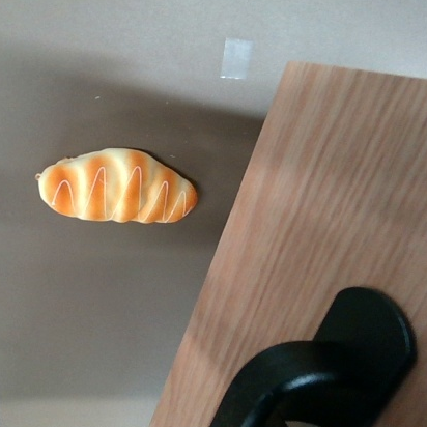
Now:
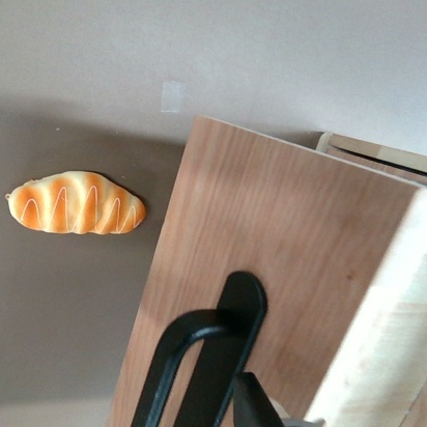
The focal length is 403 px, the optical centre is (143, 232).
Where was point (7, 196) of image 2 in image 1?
[38, 176]
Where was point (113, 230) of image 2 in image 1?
[159, 219]
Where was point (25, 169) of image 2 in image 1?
[58, 145]
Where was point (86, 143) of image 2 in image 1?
[130, 115]
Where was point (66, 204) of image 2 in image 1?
[105, 188]
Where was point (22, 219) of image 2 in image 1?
[53, 203]
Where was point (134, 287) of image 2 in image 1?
[179, 283]
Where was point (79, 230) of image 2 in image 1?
[119, 218]
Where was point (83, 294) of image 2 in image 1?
[121, 289]
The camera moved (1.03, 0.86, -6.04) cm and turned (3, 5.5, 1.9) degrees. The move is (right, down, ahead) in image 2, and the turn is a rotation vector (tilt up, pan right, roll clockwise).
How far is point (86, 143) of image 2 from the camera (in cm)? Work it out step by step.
Match in image 1: (130, 115)
Lens distortion: small
With the camera's turn undone = (130, 115) rotated by (-3, -5.5, -1.9) degrees = (88, 138)
Parallax in y = 138 − 143 = -5 px, too small to triangulate
Estimated depth ≈ 39.5 cm
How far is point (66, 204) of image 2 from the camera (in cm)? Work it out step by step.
Match in image 1: (105, 188)
Lens distortion: small
With the camera's turn undone = (105, 188) rotated by (-3, -5.5, -1.9) degrees = (65, 211)
Parallax in y = 211 − 204 = 7 px, too small to triangulate
Estimated depth ≈ 37.5 cm
